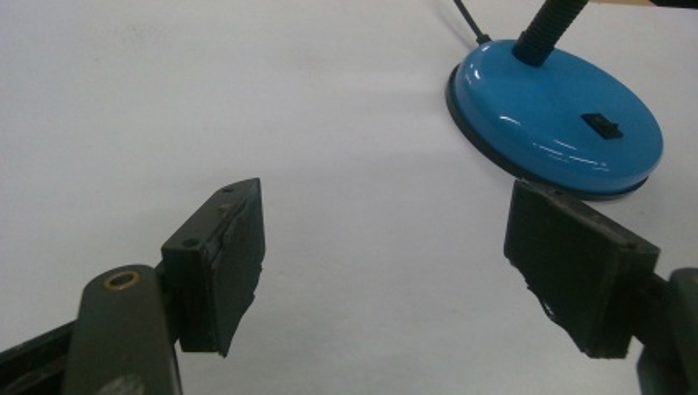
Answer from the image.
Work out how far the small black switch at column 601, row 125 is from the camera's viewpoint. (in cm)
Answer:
21.2
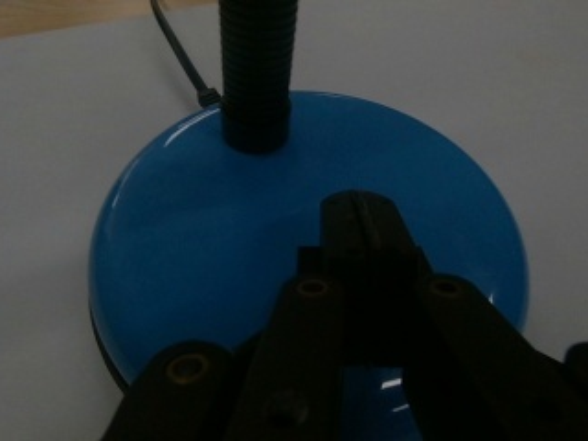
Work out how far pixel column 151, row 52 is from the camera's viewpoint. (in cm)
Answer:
23.0
